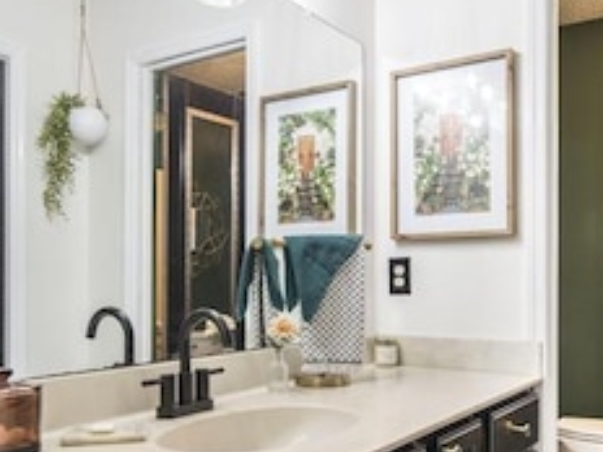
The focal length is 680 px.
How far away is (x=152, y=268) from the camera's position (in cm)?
173

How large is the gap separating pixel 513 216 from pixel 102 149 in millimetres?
1306

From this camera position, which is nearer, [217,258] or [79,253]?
[79,253]

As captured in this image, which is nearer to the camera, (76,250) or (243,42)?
(76,250)

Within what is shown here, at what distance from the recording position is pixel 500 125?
2238 mm

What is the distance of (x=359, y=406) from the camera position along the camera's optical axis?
1.68 m

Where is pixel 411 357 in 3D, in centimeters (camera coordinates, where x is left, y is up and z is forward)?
(-40, -47, 238)

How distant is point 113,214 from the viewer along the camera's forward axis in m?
1.60

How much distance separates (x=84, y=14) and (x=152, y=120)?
30 centimetres

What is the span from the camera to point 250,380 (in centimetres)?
202

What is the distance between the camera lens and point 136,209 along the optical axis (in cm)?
168

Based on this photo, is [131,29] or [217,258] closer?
[131,29]

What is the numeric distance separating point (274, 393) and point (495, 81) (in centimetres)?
124

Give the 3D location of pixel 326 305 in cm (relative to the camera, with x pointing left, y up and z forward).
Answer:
(-9, -28, 229)

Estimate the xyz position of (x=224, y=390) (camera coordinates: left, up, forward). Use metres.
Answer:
(0.21, -0.47, 1.90)

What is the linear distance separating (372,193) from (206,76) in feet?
2.69

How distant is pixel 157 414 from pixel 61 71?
2.57ft

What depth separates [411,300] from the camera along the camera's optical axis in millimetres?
2409

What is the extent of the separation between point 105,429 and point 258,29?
127 centimetres

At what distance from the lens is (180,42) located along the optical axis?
6.01ft

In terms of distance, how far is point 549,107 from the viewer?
88.4 inches
